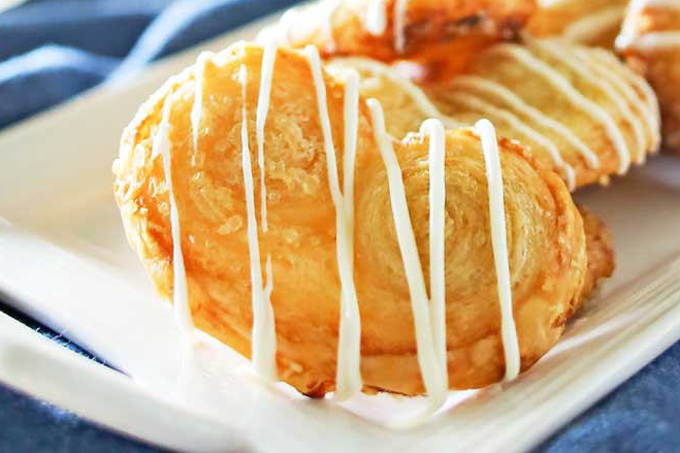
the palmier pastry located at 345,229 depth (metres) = 0.26
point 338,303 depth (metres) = 0.26
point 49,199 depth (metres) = 0.32
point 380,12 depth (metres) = 0.31
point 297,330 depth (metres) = 0.26
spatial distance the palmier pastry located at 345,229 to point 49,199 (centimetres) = 9
